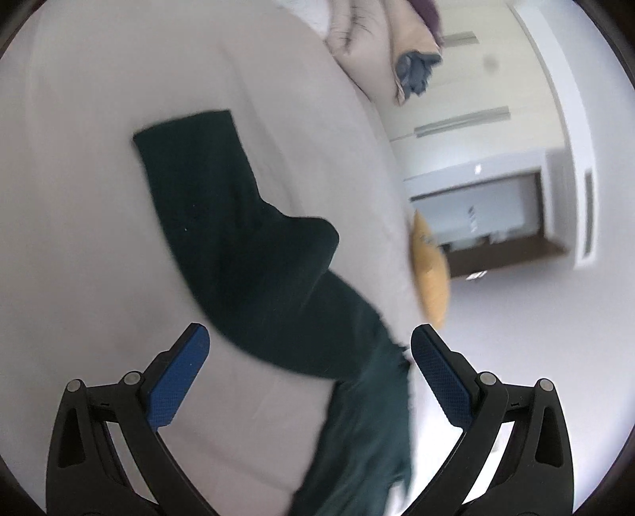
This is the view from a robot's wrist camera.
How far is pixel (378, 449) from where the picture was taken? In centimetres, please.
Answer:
36.3 cm.
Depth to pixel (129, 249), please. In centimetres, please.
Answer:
12.5 cm.
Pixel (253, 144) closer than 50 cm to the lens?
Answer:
Yes.
